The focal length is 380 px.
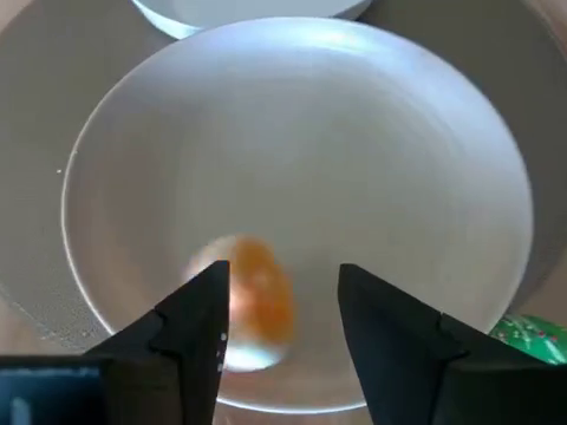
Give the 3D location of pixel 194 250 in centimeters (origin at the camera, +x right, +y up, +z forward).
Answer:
(-4.1, -1.8, 17.3)

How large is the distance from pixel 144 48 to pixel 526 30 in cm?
26.0

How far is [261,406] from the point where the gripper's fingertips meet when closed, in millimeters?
44

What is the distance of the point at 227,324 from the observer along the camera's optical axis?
95mm

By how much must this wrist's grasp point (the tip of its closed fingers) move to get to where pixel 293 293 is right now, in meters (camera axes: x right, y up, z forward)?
(0.001, -0.014, 0.053)

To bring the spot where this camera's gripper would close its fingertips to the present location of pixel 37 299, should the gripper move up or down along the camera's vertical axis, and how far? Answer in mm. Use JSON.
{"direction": "down", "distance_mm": 20}

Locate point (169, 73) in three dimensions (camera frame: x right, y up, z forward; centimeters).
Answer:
(-6.2, 7.5, 20.3)

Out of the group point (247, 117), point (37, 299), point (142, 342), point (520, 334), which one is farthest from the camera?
point (247, 117)

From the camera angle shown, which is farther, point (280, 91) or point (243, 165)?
point (280, 91)

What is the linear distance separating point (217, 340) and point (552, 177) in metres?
0.202

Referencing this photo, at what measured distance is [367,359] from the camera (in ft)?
0.287

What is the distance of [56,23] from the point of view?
0.276 m

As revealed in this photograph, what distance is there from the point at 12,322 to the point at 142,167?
3.65 inches

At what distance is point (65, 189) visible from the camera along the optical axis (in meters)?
0.163

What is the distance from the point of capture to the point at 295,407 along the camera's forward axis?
12.0cm

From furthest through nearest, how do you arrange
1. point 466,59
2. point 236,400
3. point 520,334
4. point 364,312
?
point 466,59 → point 520,334 → point 236,400 → point 364,312

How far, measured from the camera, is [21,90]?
0.784ft

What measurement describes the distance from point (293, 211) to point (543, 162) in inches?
5.44

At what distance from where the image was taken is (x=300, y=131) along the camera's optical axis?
0.205 metres

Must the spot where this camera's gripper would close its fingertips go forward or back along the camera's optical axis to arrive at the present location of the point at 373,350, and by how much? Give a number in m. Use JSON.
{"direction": "back", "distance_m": 0.025}

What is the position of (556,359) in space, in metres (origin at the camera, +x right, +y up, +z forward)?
(0.097, -0.053, 0.142)

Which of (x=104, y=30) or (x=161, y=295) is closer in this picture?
(x=161, y=295)

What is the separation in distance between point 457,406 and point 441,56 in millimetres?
246

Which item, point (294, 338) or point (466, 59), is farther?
point (466, 59)

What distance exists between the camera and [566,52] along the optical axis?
258mm

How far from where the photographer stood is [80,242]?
0.527 feet

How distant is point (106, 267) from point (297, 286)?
0.273 ft
